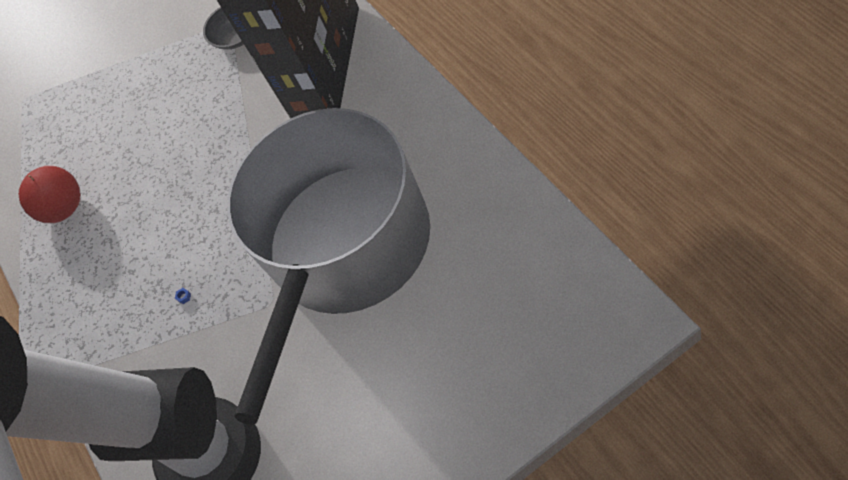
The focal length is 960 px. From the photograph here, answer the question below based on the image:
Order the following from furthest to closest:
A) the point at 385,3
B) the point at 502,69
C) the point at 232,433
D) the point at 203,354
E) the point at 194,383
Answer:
the point at 385,3 > the point at 502,69 > the point at 203,354 > the point at 232,433 > the point at 194,383

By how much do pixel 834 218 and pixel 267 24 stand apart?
3.705ft

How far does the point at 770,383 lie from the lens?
158.1 cm

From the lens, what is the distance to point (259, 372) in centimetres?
89.1

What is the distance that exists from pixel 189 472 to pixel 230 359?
151 millimetres

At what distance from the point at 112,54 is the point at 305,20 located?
0.41 meters

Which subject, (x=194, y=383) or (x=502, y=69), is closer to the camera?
(x=194, y=383)

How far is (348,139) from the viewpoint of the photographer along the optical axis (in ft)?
3.61

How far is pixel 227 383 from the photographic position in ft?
3.46

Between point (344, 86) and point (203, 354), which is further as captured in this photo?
point (344, 86)

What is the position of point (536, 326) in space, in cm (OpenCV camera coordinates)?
(11.7, 9.0, 99.3)

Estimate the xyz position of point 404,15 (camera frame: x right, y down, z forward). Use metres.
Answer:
(-0.045, -0.518, 2.207)

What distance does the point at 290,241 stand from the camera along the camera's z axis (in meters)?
1.12

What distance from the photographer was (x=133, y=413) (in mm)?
816

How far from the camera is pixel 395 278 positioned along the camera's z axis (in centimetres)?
103.7

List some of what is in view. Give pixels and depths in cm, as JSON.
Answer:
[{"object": "pot", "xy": [322, 217], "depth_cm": 112.7}]

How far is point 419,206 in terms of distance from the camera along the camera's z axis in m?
1.04

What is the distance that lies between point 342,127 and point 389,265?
0.18 m
